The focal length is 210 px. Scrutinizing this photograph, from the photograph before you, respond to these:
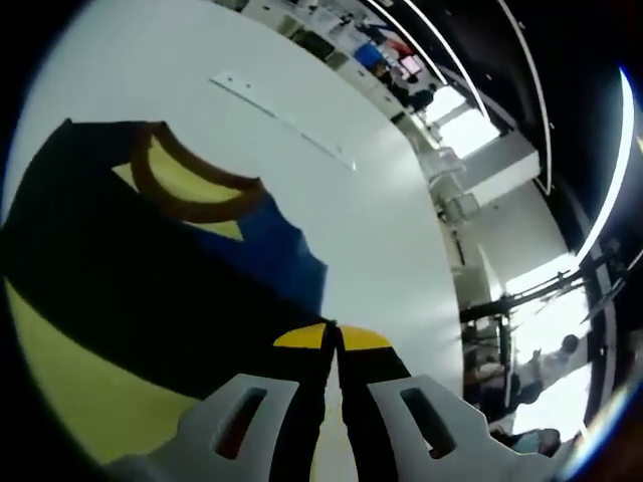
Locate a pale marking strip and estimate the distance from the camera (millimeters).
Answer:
(280, 115), 291 millimeters

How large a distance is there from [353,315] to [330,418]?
0.392ft

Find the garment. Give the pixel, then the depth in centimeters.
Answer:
[151,291], 10.2 centimeters

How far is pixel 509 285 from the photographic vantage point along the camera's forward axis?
3.019 m

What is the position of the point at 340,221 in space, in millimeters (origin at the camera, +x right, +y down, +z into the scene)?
(13, -18, 282)

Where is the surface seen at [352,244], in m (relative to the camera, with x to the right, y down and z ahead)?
(0.028, 0.013, 0.279)

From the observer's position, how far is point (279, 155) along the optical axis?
0.254 metres

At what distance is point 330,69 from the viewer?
0.645 meters

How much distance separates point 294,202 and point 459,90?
7543 millimetres

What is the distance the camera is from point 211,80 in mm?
214

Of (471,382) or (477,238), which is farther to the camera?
(477,238)

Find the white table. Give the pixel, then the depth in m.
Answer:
(392, 241), 0.363 m

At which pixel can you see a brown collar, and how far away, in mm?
(192, 196), 150 mm

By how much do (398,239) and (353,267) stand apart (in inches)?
6.30

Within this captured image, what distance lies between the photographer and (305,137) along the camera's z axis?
0.312m

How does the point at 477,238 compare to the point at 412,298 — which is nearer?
the point at 412,298

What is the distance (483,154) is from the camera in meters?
3.246

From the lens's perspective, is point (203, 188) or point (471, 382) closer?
point (203, 188)

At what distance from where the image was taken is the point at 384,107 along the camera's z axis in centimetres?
193.6

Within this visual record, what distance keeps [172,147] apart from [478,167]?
4520mm

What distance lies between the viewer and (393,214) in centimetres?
41.5
